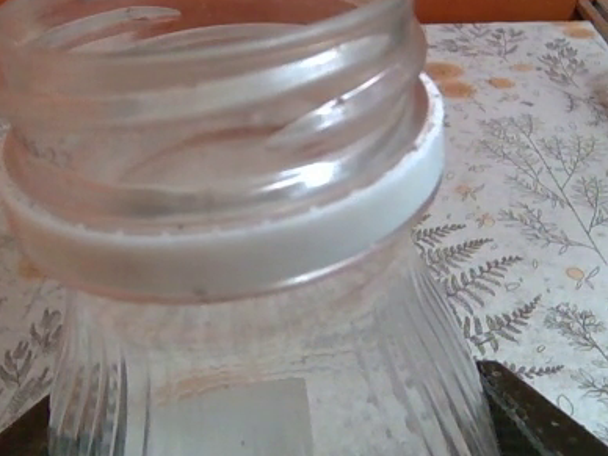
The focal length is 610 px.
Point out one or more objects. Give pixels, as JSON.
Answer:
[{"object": "clear bottle", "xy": [221, 201]}]

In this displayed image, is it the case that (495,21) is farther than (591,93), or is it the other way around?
(495,21)

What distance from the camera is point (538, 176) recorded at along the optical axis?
0.38 m

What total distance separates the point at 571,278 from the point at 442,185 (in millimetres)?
100

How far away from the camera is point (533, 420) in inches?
3.29

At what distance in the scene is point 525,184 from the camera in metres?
0.37

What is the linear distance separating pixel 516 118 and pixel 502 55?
0.12 meters

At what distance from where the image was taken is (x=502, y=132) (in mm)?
428

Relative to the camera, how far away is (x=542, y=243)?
1.077 ft

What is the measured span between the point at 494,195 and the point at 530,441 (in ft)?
0.98

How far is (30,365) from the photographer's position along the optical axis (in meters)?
0.28

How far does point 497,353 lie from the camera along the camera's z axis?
27.2cm

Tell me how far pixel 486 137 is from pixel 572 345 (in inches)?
7.43

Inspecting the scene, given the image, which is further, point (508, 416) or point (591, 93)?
point (591, 93)

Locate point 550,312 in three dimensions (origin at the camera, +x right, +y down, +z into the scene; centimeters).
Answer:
(11.4, 3.9, 28.9)

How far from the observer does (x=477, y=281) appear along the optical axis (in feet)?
1.01

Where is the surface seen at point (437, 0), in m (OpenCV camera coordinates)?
(0.145, -0.246, 0.649)
